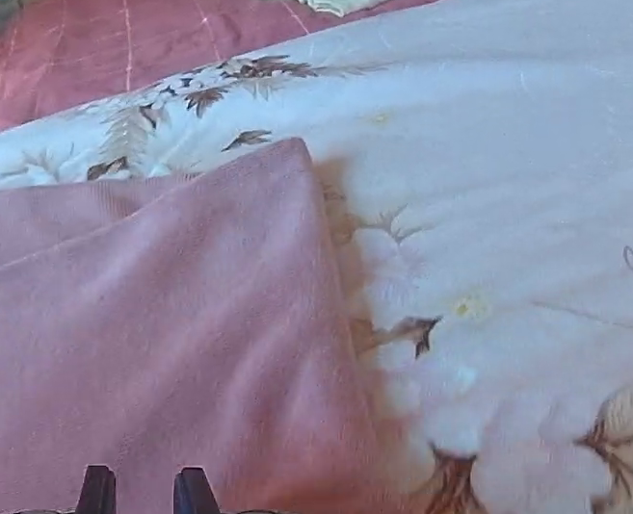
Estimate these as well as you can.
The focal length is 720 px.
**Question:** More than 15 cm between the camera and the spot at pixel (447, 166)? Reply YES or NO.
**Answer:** YES

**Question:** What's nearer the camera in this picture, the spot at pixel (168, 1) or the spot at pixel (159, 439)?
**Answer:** spot at pixel (159, 439)

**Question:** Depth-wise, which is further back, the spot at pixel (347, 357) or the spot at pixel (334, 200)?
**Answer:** spot at pixel (334, 200)

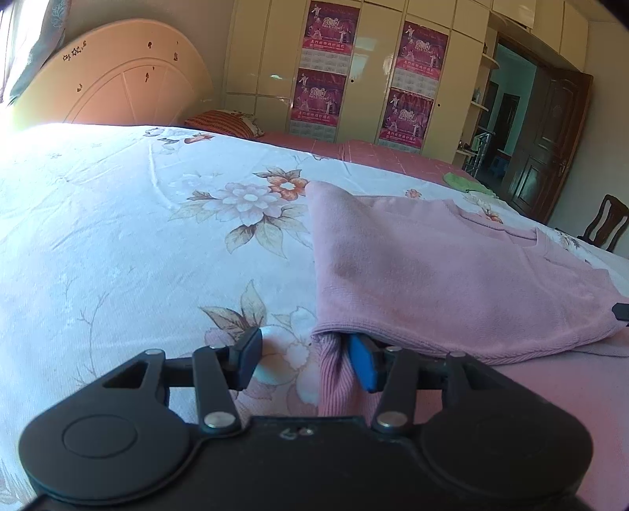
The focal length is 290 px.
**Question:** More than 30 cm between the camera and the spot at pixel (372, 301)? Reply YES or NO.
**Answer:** NO

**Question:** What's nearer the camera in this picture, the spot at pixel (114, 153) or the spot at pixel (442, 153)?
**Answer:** spot at pixel (114, 153)

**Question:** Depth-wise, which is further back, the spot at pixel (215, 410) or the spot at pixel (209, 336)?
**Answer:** spot at pixel (209, 336)

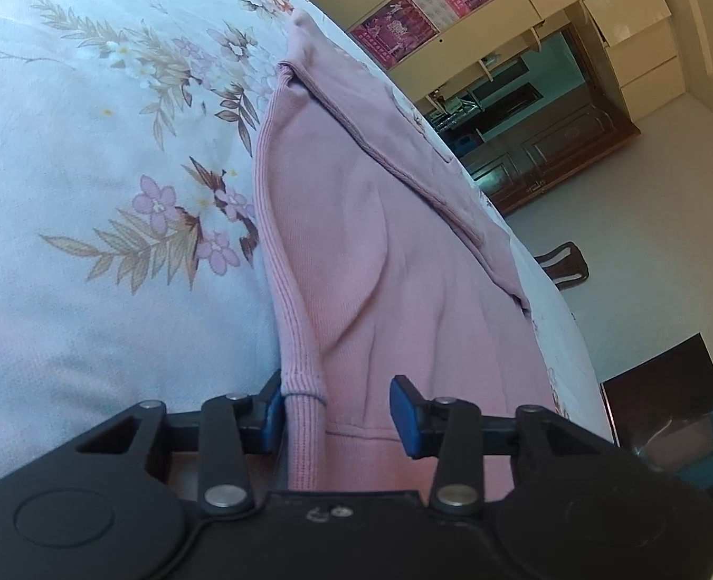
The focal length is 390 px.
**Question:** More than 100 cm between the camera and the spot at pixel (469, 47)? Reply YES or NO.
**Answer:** YES

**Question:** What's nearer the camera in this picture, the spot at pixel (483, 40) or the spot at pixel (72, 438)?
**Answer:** spot at pixel (72, 438)

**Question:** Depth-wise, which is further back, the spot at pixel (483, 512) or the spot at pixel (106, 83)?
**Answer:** spot at pixel (106, 83)

